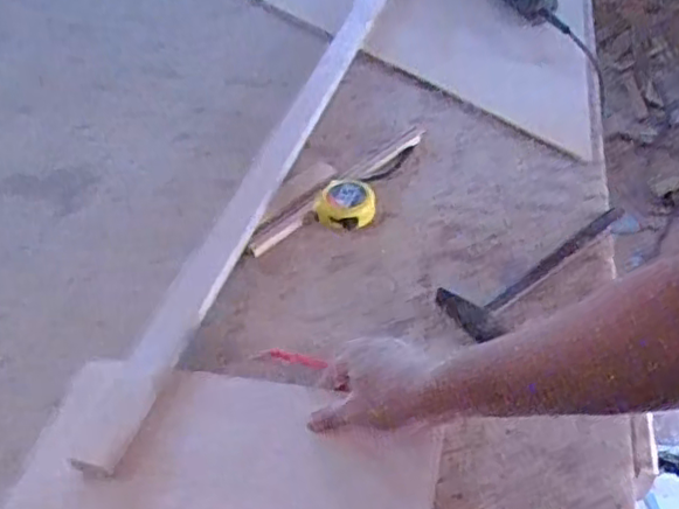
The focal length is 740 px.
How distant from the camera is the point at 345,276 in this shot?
82.8cm

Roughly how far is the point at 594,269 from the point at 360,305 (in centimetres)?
26.6

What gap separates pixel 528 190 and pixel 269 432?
0.466m

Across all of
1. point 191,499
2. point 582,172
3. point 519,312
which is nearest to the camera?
point 191,499

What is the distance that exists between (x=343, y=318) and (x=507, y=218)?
253 mm

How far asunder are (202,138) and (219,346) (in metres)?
0.360

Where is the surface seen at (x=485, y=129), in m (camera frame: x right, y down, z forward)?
(0.203, -0.173, 1.022)

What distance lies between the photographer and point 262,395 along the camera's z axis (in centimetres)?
69.0

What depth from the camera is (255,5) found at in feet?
4.390

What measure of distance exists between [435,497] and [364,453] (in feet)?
0.241

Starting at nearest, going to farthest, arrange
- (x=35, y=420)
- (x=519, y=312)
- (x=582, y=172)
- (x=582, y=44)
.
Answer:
(x=35, y=420) → (x=519, y=312) → (x=582, y=172) → (x=582, y=44)

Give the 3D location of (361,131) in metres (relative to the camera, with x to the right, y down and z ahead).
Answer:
(0.031, -0.169, 1.027)

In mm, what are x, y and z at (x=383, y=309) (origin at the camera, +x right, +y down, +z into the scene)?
(48, 59, 786)

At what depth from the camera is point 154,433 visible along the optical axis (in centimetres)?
66.0

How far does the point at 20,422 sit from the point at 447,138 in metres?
0.617

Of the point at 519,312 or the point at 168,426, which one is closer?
the point at 168,426

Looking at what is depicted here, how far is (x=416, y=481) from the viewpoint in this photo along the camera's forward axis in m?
0.635

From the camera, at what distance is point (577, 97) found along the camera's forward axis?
4.203 feet

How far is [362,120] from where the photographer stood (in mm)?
1050

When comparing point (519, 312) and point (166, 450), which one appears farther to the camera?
point (519, 312)

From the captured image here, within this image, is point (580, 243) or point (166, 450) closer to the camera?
point (166, 450)

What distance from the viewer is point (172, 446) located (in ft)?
2.143

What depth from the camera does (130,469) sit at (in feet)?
2.085
